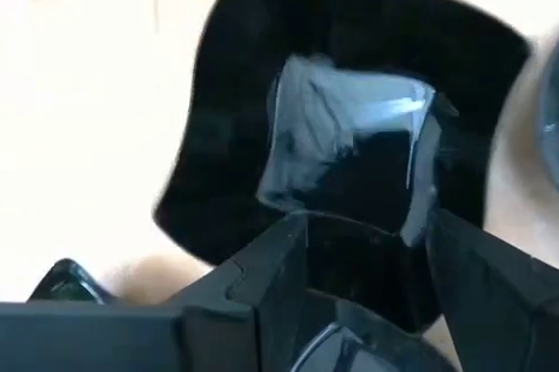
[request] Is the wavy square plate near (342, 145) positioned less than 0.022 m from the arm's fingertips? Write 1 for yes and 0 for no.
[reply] 0
